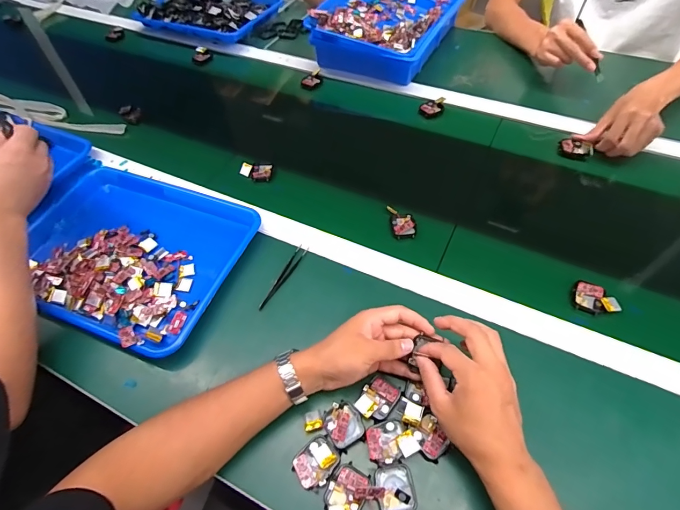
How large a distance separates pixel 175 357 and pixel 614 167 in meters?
0.755

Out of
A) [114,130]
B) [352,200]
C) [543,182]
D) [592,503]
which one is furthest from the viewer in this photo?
[543,182]

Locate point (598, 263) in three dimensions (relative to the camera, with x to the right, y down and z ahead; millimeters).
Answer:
(751, 24, 1120)

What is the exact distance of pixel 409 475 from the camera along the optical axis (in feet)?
1.287

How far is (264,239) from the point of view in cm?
56.6

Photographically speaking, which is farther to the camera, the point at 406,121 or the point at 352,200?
the point at 406,121

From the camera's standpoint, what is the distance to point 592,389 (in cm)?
44.3

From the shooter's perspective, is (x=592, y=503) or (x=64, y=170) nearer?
(x=592, y=503)

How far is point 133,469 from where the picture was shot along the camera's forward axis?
13.92 inches

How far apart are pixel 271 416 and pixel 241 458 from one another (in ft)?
0.177

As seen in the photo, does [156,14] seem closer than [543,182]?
Yes

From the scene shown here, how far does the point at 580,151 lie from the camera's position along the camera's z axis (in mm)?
656

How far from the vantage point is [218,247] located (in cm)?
56.7

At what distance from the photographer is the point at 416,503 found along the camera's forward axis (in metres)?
0.379

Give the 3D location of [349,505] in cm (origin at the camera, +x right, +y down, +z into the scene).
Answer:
(0.9, 24.4, 37.5)

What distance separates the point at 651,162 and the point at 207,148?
0.914 meters

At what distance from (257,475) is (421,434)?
18.0 cm

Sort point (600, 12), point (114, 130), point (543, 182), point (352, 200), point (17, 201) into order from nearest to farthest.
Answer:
point (17, 201) < point (352, 200) < point (114, 130) < point (600, 12) < point (543, 182)

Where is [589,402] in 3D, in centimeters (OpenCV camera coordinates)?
(28.4, 16.9, 43.9)

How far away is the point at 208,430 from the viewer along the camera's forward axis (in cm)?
37.9

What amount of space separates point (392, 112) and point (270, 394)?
0.612 m

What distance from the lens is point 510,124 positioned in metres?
0.720

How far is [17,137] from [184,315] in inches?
11.64
